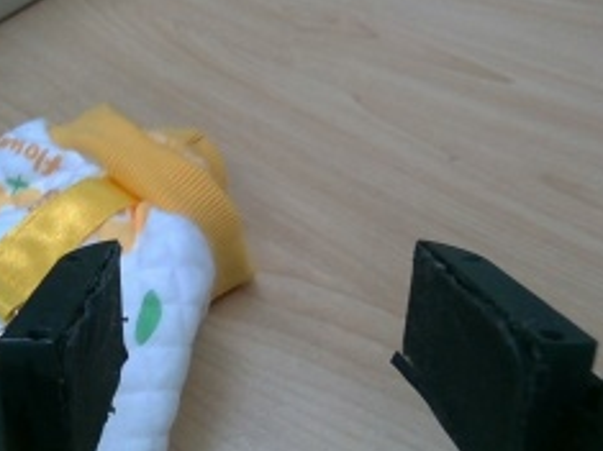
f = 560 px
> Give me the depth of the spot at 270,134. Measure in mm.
About 261mm.
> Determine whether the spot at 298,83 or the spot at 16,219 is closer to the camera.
The spot at 16,219.
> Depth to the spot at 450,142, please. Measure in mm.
About 261mm.
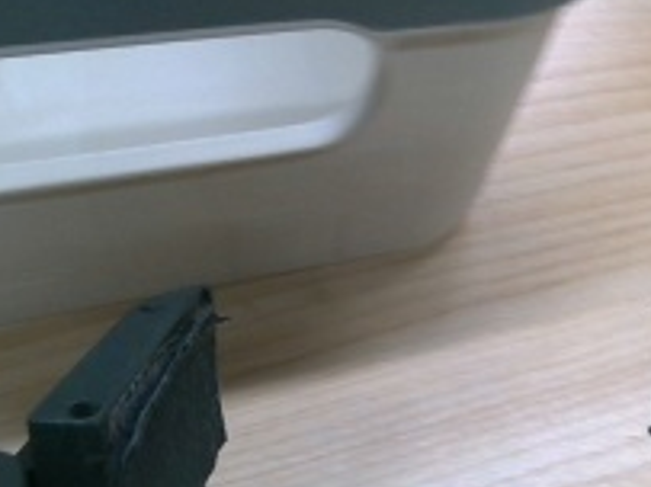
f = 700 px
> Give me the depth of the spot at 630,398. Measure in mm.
About 159mm.
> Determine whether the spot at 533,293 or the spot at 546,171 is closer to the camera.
The spot at 533,293.
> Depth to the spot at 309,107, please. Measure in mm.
About 216mm.
